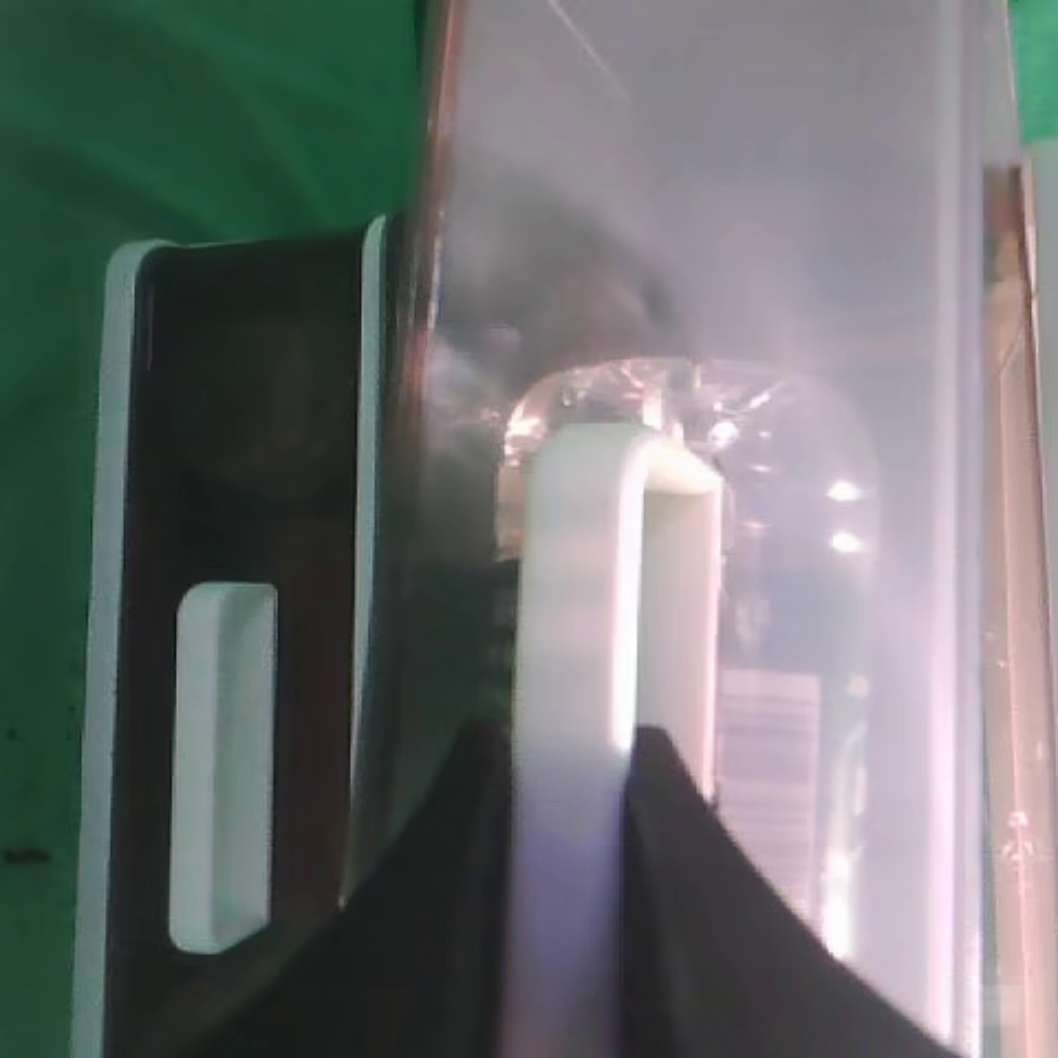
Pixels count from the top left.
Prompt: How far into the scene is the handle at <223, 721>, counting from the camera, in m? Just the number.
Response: 0.288

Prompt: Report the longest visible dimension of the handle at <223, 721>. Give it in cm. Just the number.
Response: 9.3

